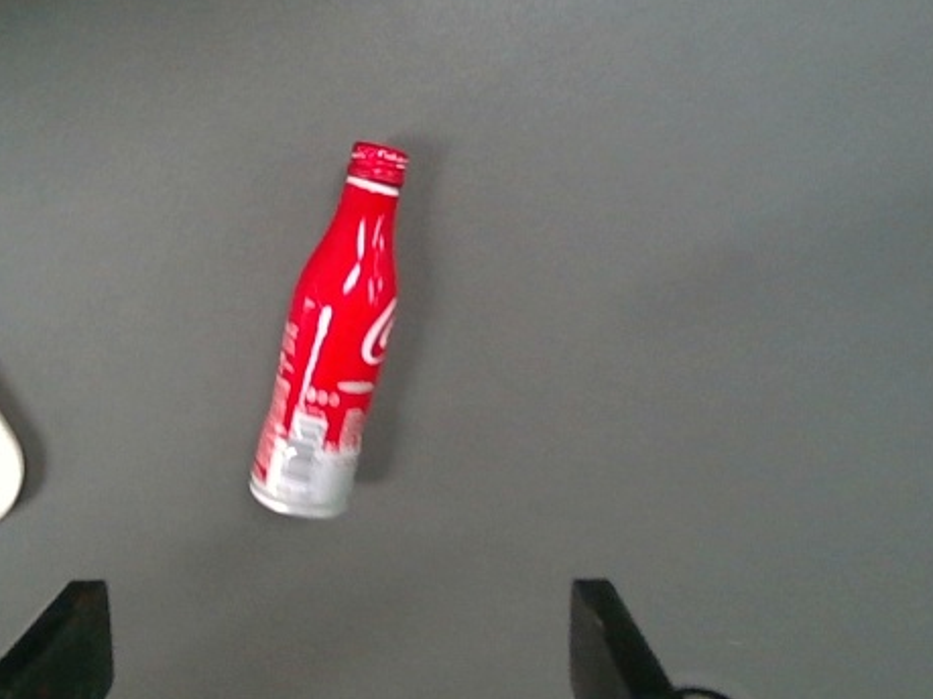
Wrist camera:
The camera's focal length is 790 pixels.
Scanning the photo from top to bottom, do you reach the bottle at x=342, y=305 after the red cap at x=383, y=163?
Yes
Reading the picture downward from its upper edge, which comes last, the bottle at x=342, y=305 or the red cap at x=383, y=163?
The bottle
